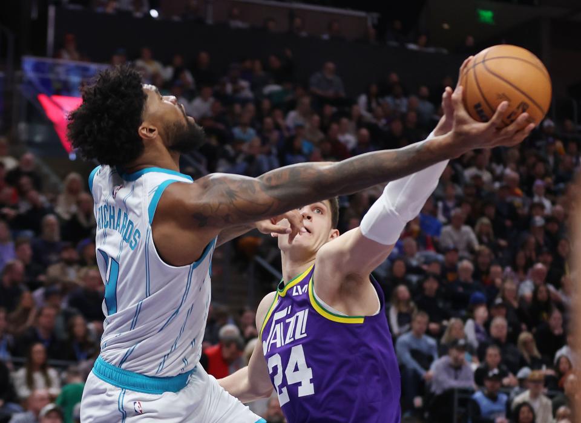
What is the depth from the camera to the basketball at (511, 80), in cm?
300.2
